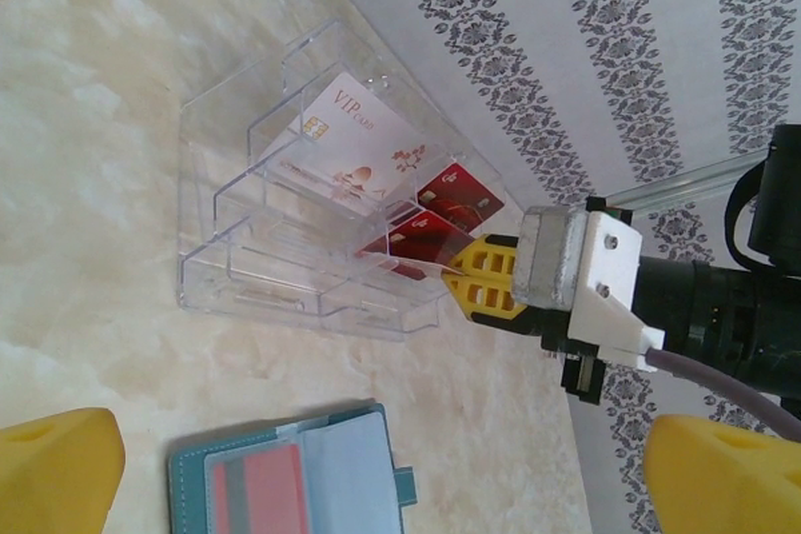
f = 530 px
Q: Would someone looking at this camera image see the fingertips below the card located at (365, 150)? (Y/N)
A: Y
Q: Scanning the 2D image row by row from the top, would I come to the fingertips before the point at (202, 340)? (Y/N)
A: N
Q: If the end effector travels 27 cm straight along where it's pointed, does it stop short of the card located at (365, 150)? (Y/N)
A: N
